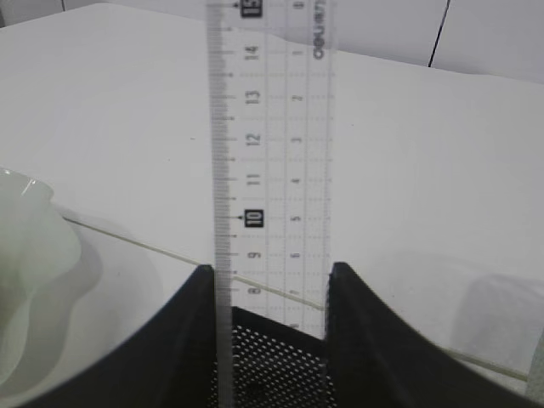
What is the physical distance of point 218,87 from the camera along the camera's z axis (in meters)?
0.100

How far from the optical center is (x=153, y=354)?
0.246 feet

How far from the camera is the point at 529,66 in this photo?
0.657m

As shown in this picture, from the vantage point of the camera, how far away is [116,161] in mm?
412

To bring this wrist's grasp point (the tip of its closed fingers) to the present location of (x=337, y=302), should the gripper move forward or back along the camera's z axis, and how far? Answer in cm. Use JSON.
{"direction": "back", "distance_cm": 1.9}

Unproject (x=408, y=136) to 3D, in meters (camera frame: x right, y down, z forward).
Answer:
(0.160, -0.061, 0.495)

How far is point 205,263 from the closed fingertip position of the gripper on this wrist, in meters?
0.199

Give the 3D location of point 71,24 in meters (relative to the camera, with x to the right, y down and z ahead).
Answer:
(-0.368, -0.298, 0.768)

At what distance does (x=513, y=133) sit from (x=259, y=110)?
20.27 inches

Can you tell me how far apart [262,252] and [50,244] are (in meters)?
0.200

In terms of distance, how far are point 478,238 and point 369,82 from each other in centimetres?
34.0

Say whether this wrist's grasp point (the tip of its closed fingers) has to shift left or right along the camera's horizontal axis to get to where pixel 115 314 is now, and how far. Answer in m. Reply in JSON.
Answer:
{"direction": "left", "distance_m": 0.100}

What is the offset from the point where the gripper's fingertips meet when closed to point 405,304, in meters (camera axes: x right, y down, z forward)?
(0.093, 0.056, 0.170)

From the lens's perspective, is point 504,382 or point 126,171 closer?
point 504,382

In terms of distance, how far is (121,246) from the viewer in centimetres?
31.9

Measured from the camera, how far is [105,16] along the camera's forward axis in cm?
82.2

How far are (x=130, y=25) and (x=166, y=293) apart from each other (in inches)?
25.49

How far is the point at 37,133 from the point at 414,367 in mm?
474

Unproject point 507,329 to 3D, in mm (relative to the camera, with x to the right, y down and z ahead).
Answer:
(156, 94, 279)

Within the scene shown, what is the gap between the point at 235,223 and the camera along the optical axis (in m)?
0.108

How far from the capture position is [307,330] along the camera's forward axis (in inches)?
4.57

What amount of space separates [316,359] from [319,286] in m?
0.022

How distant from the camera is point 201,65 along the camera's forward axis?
638mm

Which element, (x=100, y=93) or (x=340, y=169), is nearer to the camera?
(x=340, y=169)

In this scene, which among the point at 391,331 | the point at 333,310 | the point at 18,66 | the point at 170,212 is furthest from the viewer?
the point at 18,66

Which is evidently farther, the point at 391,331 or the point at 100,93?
the point at 100,93

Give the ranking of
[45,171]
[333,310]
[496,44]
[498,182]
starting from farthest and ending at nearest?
[496,44] → [498,182] → [45,171] → [333,310]
